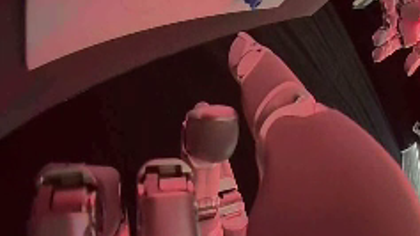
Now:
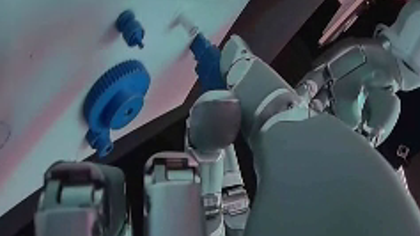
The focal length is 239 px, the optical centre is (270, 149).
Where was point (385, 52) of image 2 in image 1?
out of view
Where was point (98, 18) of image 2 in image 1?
out of view
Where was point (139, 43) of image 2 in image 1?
out of view
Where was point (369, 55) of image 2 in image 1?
out of view
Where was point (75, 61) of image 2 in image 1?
out of view
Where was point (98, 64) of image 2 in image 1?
out of view
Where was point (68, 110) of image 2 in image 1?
out of view
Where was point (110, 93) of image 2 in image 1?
out of view
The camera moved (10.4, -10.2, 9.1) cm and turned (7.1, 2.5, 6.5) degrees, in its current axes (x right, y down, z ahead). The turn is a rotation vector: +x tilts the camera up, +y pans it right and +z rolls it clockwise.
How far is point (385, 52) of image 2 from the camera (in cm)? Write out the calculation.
Same point in image 1: out of view, so can't triangulate
Depth ~ 22.2 cm
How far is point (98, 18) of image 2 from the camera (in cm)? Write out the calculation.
Same point in image 1: out of view, so can't triangulate
Depth ~ 10.9 cm
